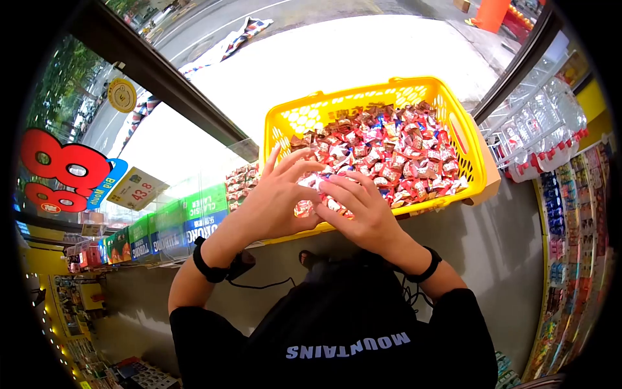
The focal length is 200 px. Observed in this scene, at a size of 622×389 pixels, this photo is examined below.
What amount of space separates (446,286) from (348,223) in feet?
0.863

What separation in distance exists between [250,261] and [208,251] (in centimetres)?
8.6

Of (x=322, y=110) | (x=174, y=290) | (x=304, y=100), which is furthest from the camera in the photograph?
(x=322, y=110)

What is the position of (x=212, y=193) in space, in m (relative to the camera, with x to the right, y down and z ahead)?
(-0.420, -0.034, 0.705)

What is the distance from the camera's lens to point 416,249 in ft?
1.001

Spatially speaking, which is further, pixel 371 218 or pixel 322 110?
pixel 322 110

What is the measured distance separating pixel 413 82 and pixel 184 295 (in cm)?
65.6

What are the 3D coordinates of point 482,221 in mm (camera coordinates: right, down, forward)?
(1634, 194, 1479)

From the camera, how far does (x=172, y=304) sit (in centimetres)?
25.1

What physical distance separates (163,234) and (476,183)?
1198 mm

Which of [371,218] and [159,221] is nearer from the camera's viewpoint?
[371,218]

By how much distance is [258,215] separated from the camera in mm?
244

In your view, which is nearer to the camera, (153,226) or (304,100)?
(304,100)

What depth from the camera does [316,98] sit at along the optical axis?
1.369 feet

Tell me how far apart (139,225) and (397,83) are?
1.401 m

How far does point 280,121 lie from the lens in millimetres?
467

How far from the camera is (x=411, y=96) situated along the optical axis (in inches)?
16.94

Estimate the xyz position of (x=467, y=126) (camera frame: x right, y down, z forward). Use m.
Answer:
(0.339, -0.172, 0.332)

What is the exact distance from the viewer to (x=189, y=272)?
245mm

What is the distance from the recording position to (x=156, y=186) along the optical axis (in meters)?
0.625

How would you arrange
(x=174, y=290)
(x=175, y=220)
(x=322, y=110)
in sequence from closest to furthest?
(x=174, y=290) < (x=322, y=110) < (x=175, y=220)

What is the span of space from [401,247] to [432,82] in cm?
41.0

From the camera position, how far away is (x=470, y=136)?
0.330 meters
